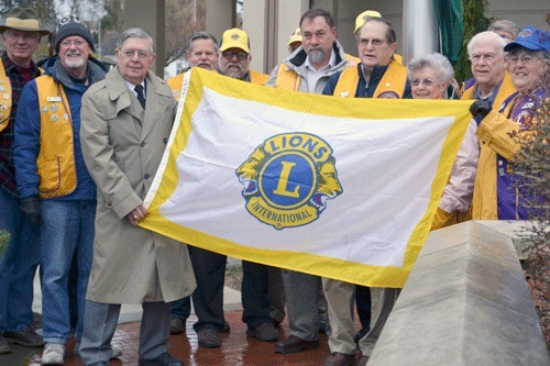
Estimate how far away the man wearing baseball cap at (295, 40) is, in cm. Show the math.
Edge pixels: (299, 27), (290, 53)
True size ≈ 24.3 cm
Size in pixels = √((299 - 290)² + (53 - 27)²) = 28 px
Focal length ≈ 1070 px
Depth = focal length × true size / size in pixels = 1070 × 24.3 / 28 = 928.6 cm
